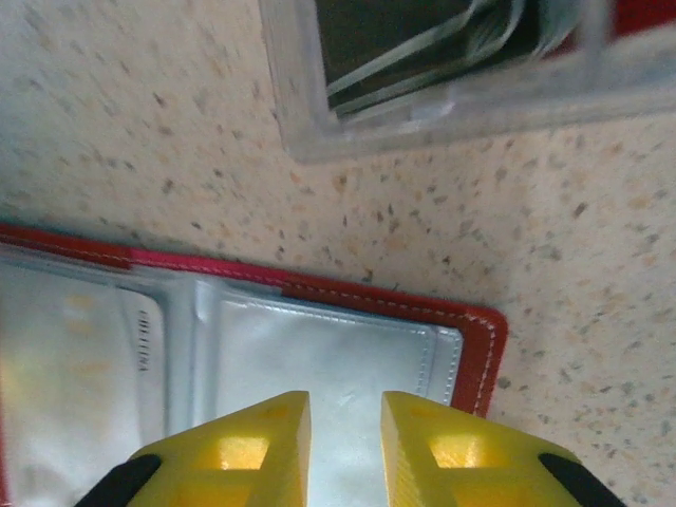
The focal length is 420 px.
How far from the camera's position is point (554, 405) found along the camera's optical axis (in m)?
0.109

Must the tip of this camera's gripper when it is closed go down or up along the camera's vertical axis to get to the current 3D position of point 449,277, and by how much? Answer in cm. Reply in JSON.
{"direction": "up", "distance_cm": 3.0}

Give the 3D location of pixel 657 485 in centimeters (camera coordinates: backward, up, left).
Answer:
(-11.0, -6.1, -8.5)

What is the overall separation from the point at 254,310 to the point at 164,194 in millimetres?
40

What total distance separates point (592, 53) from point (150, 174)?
4.34 inches

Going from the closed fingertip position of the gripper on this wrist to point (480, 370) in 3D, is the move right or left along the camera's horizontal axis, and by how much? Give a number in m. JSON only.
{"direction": "right", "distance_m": 0.035}

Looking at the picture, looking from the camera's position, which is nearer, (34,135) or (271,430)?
(271,430)

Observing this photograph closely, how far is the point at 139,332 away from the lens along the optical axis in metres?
0.117

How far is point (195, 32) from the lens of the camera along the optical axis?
0.101 meters

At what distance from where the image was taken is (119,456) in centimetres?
12.9

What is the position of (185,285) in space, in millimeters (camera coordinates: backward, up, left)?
(-115, -8, 43)

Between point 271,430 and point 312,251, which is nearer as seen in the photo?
point 271,430

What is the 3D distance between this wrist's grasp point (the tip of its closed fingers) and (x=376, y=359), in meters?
0.018

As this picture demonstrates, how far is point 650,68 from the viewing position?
87mm

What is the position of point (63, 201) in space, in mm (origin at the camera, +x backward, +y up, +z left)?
(-117, 16, 79)

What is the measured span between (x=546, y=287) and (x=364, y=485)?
72 millimetres

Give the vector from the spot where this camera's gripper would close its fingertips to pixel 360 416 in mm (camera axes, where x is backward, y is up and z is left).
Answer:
(-17, -8, -4)

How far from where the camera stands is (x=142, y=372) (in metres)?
0.120

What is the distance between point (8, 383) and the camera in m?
0.134

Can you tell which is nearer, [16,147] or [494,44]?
[494,44]

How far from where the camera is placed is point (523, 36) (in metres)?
0.090

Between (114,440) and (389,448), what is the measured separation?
0.304 ft

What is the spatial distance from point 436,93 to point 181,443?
8.8 cm

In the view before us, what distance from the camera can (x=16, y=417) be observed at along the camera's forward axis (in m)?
0.136
